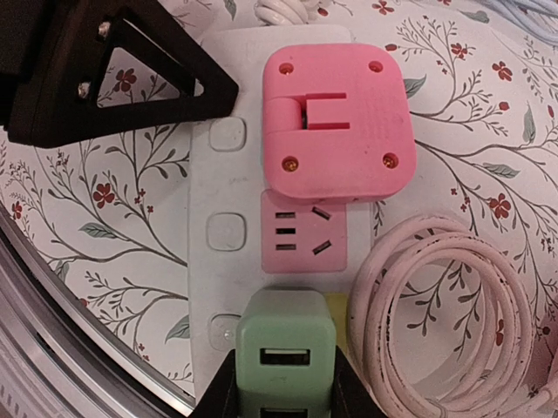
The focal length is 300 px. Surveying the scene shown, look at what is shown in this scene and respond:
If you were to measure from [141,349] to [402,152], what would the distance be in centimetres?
16.5

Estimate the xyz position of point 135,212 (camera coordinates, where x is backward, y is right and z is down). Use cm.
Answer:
(-15.4, -8.1, 0.3)

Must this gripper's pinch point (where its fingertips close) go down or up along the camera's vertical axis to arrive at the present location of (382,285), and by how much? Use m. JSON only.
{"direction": "up", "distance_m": 0.023}

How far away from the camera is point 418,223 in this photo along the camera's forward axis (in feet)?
0.40

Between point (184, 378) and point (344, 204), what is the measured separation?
12.7 centimetres

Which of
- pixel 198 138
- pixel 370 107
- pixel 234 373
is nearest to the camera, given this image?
pixel 234 373

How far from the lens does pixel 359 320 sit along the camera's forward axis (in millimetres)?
102

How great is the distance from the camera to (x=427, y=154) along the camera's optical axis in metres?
0.15

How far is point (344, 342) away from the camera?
0.339 feet

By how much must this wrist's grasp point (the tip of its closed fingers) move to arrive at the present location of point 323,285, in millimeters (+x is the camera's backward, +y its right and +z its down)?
(-20, 16, -22)

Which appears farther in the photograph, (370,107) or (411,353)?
(411,353)

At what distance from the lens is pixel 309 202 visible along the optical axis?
0.11 metres

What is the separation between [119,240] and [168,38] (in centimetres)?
11.4

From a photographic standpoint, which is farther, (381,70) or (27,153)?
(27,153)

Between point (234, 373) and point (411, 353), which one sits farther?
point (411, 353)

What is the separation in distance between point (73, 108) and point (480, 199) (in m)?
0.19

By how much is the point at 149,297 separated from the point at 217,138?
0.309ft

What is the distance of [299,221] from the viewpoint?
11.6cm

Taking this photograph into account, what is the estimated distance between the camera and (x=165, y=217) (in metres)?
0.15

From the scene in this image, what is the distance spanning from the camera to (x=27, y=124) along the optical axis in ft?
0.22

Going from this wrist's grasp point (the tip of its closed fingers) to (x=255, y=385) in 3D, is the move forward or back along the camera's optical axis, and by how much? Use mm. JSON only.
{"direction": "back", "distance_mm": 23}

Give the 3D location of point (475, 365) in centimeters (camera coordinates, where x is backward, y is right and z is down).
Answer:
(-11.8, 10.3, 8.3)

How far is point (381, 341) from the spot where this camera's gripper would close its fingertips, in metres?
0.04

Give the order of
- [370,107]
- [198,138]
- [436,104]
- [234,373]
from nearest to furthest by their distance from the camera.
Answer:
[234,373] < [370,107] < [198,138] < [436,104]

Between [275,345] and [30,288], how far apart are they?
0.20 meters

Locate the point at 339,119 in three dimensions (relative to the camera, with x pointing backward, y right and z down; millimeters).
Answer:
(-103, 21, -32)

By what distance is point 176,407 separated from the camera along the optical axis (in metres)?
0.14
